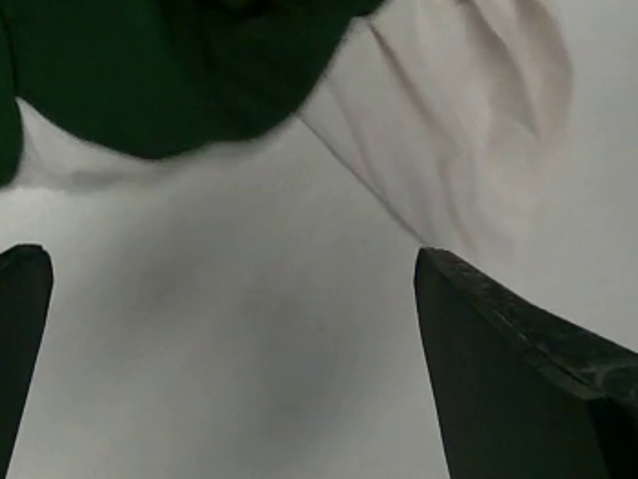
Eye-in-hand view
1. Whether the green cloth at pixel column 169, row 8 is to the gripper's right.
no
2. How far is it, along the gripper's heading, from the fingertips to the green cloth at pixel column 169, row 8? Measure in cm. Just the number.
9.9
